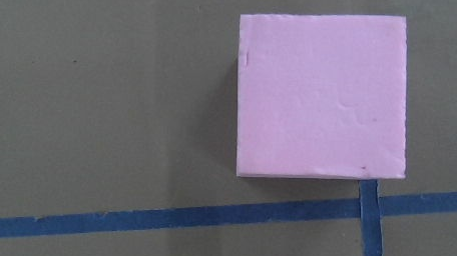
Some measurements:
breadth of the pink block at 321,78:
6.2 cm
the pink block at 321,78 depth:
17.3 cm
